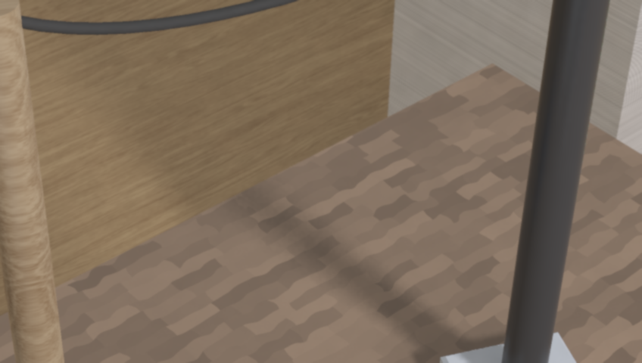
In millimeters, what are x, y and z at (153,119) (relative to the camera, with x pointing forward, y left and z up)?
(2496, 284, 106)

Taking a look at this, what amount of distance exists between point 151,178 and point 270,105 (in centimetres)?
27.6

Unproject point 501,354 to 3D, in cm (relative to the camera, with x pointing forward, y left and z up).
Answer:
(76.5, -9.4, -9.0)

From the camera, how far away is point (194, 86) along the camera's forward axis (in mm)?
2573

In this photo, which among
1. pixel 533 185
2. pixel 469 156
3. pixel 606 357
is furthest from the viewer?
pixel 469 156

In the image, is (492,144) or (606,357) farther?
(492,144)

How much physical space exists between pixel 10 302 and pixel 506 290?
31.7 centimetres

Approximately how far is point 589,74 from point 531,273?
0.374 ft

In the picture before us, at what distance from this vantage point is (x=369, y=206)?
2.884 feet

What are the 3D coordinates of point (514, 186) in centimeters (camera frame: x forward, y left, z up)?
(89.7, -11.8, -0.3)

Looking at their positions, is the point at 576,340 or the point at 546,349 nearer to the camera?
the point at 546,349

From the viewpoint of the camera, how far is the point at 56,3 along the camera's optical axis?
277.2cm

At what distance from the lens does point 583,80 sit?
0.620 metres

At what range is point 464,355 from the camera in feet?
2.507

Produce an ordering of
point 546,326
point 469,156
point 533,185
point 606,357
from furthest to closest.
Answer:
point 469,156
point 606,357
point 546,326
point 533,185

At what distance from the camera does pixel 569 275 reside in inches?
32.89

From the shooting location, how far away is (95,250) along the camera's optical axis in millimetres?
2234

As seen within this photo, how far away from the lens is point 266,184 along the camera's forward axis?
2.929 feet

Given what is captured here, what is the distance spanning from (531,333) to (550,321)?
1.1cm

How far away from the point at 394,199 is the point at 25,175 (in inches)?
14.03

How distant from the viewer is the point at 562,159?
64.6 centimetres

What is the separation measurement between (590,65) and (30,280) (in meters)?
0.248

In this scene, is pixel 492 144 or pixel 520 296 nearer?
pixel 520 296
